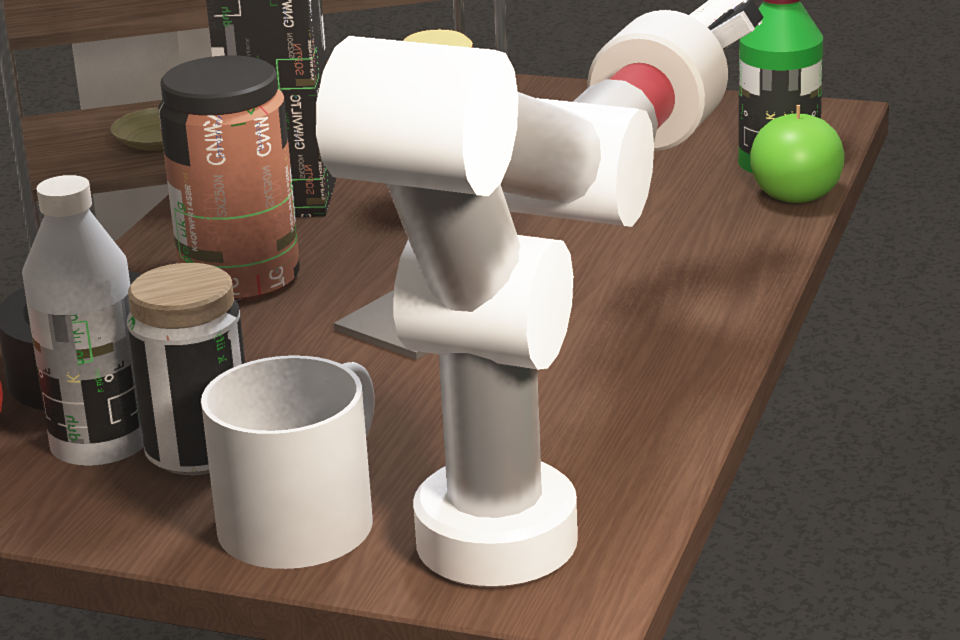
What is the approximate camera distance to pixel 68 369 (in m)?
1.260

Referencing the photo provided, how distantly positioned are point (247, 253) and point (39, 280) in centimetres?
23.8

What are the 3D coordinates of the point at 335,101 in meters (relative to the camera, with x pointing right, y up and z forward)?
(-0.066, 0.100, 0.986)

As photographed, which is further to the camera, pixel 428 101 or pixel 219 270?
pixel 219 270

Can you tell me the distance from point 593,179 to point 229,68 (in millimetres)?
355

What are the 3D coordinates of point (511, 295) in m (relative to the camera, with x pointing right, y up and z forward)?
(0.016, 0.012, 1.079)

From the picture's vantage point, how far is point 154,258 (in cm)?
154.8

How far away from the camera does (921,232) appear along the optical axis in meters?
3.719

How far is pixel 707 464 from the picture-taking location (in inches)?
49.52

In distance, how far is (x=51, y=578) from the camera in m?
1.202

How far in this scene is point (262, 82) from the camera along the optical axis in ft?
4.671

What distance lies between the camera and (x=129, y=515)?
1237mm

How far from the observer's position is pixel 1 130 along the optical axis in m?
4.351

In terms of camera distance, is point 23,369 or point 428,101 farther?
point 23,369

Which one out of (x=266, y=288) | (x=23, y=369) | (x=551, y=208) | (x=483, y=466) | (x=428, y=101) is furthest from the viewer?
(x=266, y=288)

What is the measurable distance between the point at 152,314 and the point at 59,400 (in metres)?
0.094

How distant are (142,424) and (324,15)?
3706mm

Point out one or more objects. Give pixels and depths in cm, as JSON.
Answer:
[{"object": "jar", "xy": [180, 356], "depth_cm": 123.1}, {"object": "bottle", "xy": [81, 329], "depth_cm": 124.8}]
